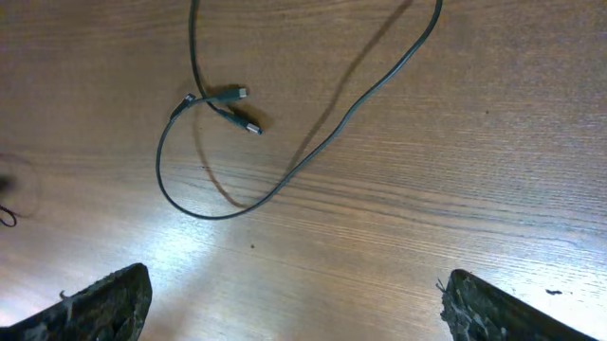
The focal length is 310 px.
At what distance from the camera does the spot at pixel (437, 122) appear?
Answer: 25 cm
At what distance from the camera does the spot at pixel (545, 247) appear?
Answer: 24 cm
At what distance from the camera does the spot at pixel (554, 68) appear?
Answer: 21 cm
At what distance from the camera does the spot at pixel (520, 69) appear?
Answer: 22 cm
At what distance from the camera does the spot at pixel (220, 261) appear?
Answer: 37 cm
